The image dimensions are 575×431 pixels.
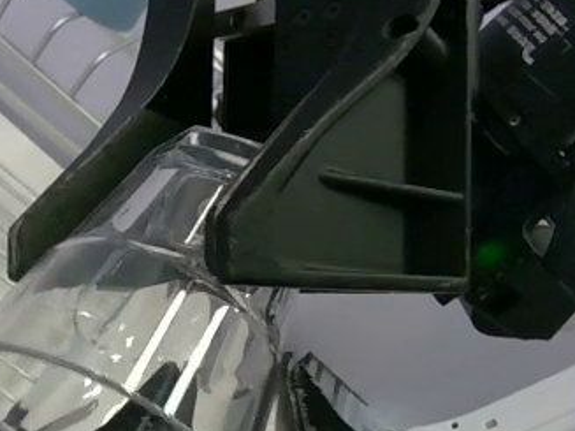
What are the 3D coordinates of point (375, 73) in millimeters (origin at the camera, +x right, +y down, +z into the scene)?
(20, -31, 160)

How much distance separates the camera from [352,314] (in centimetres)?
80.3

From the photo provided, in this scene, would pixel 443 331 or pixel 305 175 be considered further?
pixel 443 331

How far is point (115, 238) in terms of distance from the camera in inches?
5.16

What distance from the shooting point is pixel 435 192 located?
174 millimetres

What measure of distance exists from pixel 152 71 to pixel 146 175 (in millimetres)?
67

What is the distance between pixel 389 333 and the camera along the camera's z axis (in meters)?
0.804

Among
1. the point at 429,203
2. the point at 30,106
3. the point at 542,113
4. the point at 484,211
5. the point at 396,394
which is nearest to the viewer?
the point at 429,203

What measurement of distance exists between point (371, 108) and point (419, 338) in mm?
666

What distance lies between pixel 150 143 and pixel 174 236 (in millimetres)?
66

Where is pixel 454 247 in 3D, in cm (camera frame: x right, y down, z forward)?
(4.2, 0.8, 17.6)

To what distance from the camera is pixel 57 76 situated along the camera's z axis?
776 mm

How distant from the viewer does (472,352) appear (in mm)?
795

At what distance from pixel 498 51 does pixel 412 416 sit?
658 millimetres

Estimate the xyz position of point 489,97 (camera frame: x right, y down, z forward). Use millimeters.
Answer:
(73, -42, 258)

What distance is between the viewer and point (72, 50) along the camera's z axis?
76.5 cm

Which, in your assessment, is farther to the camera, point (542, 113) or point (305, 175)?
point (542, 113)

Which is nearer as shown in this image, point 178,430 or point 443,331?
point 178,430

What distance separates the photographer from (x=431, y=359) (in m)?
0.806

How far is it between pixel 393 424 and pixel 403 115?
726mm

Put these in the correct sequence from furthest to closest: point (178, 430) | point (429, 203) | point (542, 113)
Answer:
point (542, 113)
point (429, 203)
point (178, 430)

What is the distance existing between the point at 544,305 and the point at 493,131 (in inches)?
3.44

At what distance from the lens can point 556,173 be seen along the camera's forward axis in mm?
281
